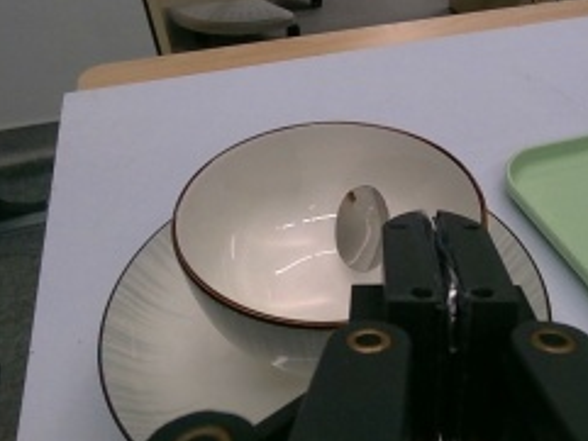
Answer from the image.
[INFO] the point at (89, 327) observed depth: 26.0 centimeters.
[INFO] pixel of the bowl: (284, 237)
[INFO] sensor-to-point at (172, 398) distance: 21.3 centimeters.
